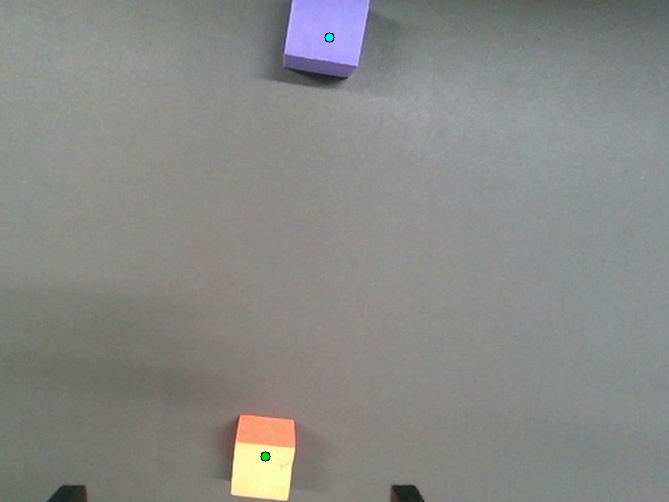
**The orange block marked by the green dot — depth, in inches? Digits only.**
20

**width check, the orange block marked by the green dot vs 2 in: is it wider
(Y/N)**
Y

